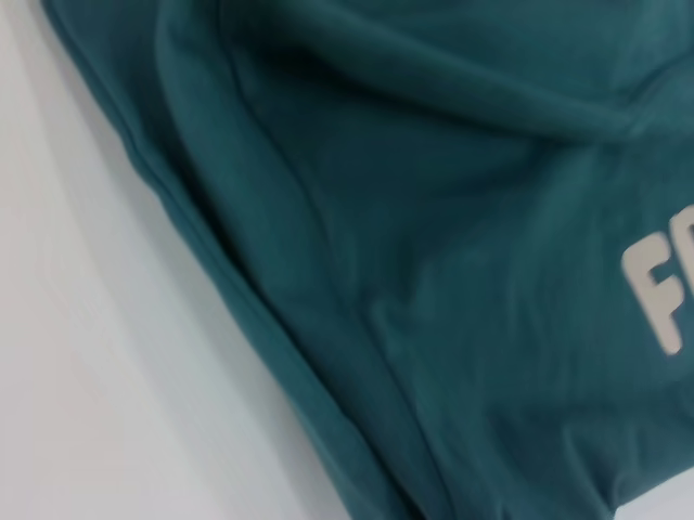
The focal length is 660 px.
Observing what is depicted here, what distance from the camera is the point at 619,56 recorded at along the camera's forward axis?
314 mm

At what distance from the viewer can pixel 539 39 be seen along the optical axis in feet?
0.986

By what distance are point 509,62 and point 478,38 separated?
1.7 cm

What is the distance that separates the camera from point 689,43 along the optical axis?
0.333 m

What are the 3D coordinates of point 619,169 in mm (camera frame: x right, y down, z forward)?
(129, -44, 308)

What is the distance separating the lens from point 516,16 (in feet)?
0.977

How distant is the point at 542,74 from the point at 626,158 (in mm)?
57

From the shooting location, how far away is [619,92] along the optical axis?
1.017ft

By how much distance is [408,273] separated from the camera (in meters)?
0.271

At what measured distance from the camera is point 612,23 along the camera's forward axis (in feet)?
1.032

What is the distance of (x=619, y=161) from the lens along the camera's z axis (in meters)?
0.308

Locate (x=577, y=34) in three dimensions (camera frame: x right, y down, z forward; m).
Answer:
(0.110, -0.106, 0.308)

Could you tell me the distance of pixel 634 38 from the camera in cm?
31.8

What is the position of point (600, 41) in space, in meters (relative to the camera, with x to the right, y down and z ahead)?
(0.121, -0.104, 0.311)
